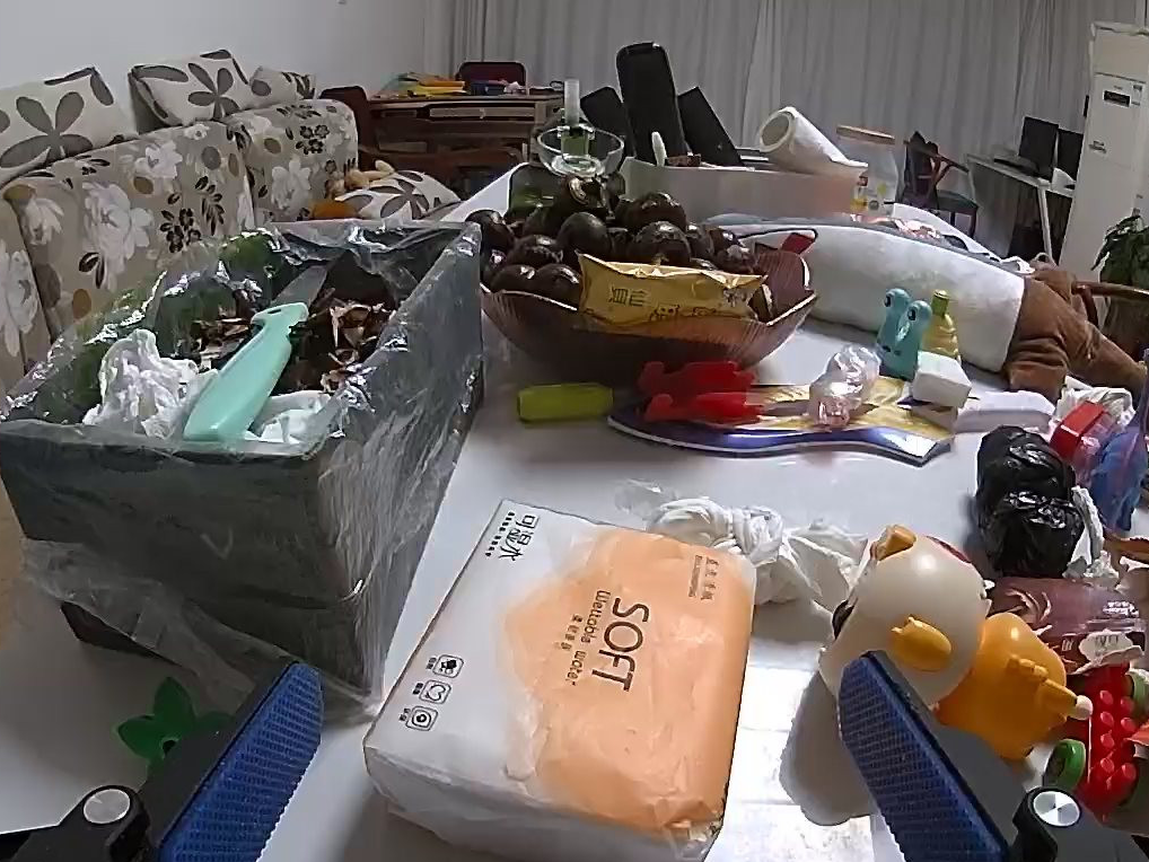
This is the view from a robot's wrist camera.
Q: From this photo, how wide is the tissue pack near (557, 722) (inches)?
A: 3.5
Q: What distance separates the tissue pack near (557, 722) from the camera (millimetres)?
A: 167
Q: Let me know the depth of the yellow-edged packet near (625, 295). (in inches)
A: 12.9
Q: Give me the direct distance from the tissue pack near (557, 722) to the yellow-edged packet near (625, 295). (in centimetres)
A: 22.3
